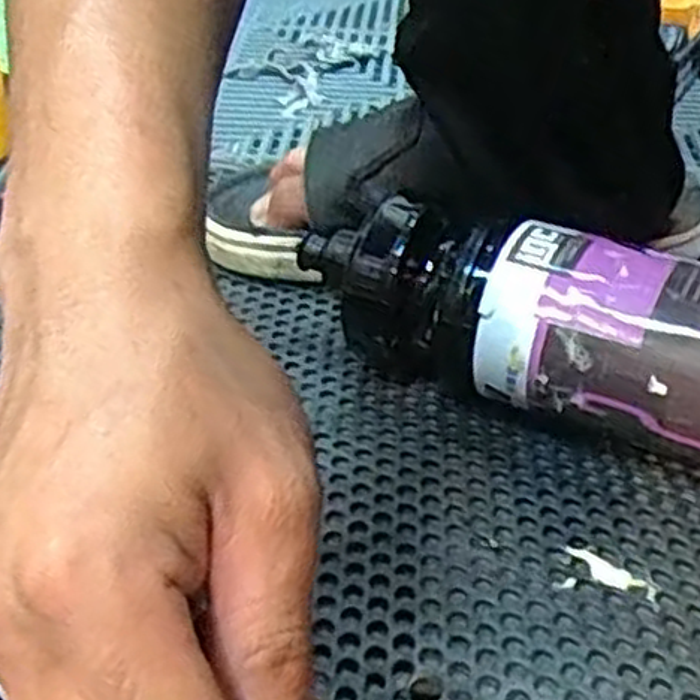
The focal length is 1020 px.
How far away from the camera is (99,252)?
0.791 feet

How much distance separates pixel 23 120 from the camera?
10.46 inches

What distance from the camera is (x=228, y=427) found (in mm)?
221

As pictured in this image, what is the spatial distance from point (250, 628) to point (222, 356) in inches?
2.39

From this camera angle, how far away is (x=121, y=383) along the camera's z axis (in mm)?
219

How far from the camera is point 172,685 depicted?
0.196 m

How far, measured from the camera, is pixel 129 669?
0.194 m

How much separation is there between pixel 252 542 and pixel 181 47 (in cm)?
13.8

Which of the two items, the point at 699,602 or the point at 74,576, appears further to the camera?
the point at 699,602

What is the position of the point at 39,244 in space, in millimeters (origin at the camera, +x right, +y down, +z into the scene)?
(-75, -26, 250)

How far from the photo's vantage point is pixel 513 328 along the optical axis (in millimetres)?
405

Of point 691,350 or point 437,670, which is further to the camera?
point 691,350

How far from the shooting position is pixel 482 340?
0.412 metres

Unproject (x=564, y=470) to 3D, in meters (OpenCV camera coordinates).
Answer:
(0.089, 0.050, 0.421)

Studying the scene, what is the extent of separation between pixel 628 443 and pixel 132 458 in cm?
28.2

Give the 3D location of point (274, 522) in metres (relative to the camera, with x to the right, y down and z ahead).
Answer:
(-0.016, 0.037, 0.219)

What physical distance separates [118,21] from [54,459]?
0.119 meters

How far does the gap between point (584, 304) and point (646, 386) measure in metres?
0.040

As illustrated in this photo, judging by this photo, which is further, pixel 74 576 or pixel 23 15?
pixel 23 15

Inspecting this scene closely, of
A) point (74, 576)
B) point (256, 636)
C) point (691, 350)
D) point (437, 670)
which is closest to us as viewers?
point (74, 576)

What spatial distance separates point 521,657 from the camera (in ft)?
1.124

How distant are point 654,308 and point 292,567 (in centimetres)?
21.7

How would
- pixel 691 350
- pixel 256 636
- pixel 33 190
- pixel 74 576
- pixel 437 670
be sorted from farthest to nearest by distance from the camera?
1. pixel 691 350
2. pixel 437 670
3. pixel 33 190
4. pixel 256 636
5. pixel 74 576
